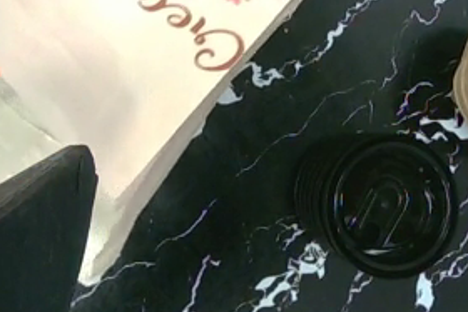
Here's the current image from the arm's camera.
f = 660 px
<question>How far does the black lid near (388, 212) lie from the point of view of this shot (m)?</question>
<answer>0.422 m</answer>
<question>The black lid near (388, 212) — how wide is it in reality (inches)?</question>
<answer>3.4 in</answer>
